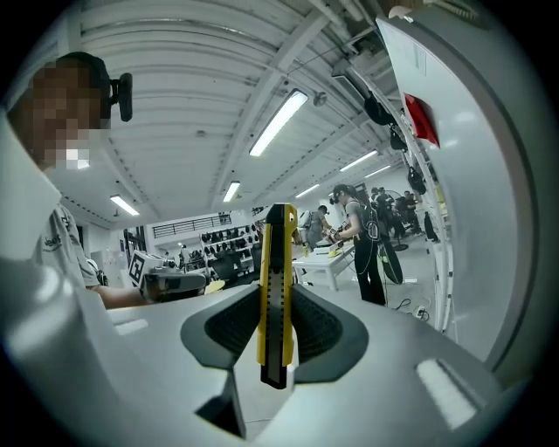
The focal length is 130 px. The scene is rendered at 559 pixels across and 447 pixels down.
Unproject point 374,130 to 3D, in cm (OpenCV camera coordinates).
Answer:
(230.4, -225.1, 244.1)

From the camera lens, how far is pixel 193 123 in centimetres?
137.7

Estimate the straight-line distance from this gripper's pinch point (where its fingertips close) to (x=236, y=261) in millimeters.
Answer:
3836

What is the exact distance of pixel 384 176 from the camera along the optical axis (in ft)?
13.41

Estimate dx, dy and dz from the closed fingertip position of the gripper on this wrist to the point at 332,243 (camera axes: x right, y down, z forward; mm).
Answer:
(665, 211, 1484)

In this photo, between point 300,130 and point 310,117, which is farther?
point 300,130

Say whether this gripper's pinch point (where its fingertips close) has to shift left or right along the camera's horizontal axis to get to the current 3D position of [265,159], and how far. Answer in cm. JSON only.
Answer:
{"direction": "left", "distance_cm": 34.0}

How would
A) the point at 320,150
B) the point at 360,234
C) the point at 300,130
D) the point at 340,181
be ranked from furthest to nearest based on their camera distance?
the point at 340,181
the point at 320,150
the point at 300,130
the point at 360,234

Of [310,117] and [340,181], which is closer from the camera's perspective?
[310,117]

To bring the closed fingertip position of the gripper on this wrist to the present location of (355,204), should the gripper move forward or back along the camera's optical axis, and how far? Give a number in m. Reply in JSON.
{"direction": "forward", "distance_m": 1.152}

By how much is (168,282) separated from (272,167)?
138.43 inches

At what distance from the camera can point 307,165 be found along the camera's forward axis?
11.523ft

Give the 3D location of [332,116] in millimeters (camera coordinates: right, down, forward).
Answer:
(949, -1926, 1934)

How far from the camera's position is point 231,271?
103.63 inches

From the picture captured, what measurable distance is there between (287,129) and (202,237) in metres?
3.82

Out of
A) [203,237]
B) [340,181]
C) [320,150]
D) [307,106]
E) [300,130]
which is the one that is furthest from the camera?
[340,181]

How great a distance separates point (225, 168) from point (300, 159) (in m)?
1.96

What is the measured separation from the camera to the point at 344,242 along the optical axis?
5.795 feet

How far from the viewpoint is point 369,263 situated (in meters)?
1.19

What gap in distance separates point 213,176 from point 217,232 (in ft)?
6.49

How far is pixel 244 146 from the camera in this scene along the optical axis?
222.9 centimetres

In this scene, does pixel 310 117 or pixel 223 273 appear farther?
pixel 223 273

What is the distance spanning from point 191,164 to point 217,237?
254.1 cm

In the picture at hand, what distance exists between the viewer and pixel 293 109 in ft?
4.11

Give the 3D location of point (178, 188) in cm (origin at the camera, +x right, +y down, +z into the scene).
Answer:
(-251.7, -84.8, 275.7)

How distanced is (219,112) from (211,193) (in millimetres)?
2697

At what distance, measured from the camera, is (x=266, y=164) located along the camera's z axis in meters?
3.12
